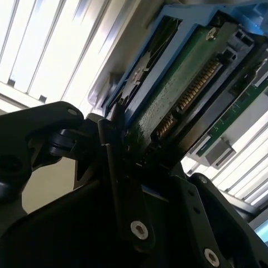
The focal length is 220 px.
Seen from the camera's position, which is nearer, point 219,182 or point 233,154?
point 233,154

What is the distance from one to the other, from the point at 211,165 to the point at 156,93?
214 mm

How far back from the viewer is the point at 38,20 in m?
0.228

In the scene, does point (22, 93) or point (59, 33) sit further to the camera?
point (22, 93)

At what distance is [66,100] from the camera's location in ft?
0.910

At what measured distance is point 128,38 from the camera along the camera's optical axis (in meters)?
0.235

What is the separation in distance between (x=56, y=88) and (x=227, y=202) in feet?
0.757

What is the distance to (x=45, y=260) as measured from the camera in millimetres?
54

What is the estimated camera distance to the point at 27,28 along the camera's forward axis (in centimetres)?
23.2

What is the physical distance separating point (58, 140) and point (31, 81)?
0.196m

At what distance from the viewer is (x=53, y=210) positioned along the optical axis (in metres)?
0.067

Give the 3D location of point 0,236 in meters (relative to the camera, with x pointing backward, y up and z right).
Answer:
(-0.056, -0.027, -0.035)

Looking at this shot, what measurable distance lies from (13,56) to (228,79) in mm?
246

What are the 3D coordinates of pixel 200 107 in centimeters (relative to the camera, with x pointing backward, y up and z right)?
(-9.6, 1.1, 2.8)

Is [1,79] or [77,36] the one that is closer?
[77,36]

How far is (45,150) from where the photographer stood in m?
0.099

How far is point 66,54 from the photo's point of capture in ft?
0.814
